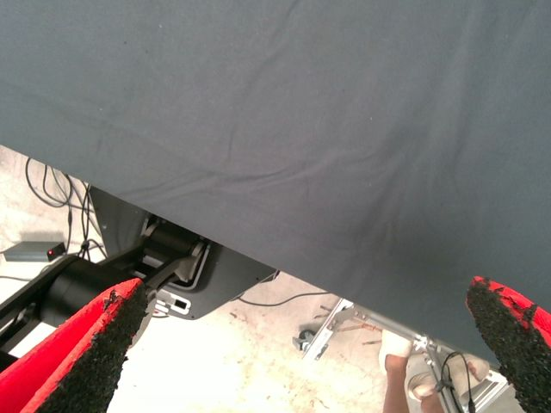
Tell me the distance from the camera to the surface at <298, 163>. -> 30.1cm.
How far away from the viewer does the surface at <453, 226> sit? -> 31.0cm.
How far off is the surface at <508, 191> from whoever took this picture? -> 29.6cm.
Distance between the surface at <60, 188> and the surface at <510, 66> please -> 156.2cm.
